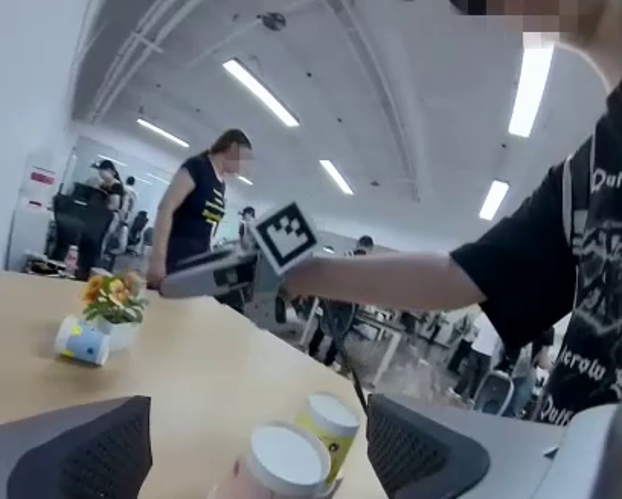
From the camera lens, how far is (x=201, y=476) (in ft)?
0.563

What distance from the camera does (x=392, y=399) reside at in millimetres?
77

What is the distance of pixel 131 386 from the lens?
0.838 feet

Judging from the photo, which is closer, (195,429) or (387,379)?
(195,429)

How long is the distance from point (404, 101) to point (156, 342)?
367.8 cm

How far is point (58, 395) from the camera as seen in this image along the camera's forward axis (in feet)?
0.500

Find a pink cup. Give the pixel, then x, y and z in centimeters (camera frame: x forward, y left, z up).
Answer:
[266, 489], at (8.3, 1.7, -12.8)

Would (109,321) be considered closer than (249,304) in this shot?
No

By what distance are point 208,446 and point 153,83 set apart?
5.405 m

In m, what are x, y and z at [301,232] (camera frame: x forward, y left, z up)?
(0.249, 0.010, 0.018)

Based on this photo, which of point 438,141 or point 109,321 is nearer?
point 109,321

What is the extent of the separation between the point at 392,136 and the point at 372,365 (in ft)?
11.936

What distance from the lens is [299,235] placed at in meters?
0.249

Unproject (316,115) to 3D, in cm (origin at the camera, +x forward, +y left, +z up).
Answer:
(393.8, -16.2, 238.9)

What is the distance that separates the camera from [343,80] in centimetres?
299.8

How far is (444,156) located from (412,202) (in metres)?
1.944

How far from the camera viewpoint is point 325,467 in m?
0.105

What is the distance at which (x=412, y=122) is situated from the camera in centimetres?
323.3
